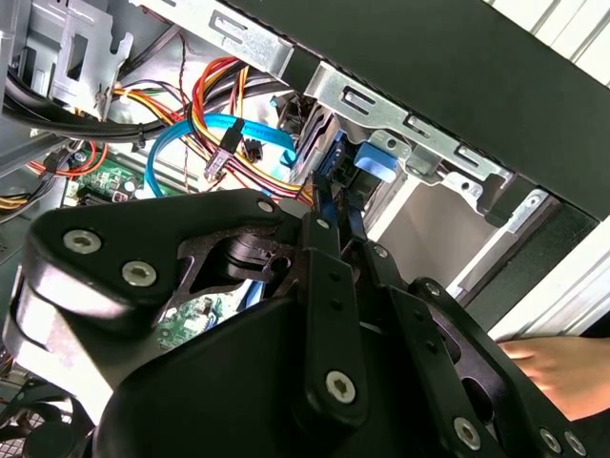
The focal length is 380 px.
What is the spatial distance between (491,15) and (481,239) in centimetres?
9.6

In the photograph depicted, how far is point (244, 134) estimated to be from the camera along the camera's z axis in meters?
0.192

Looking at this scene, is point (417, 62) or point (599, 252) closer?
point (417, 62)

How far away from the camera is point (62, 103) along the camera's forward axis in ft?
0.797

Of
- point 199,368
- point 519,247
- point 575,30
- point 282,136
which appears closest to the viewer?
point 199,368

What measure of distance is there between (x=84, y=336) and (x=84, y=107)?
221mm

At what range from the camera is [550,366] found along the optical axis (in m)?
0.374

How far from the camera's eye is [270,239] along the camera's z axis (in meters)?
0.110

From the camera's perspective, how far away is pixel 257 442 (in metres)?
0.058

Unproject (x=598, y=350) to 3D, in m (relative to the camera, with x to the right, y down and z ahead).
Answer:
(0.294, 0.123, 0.372)

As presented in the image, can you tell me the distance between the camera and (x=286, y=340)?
0.079m

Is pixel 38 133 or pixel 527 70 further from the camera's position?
pixel 38 133

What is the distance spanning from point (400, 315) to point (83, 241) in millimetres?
71

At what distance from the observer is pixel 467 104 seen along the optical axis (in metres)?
0.125

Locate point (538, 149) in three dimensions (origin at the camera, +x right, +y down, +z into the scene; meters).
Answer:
(0.083, -0.027, 0.131)

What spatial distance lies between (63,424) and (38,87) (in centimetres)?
28.6

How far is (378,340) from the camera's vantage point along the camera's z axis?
0.090m
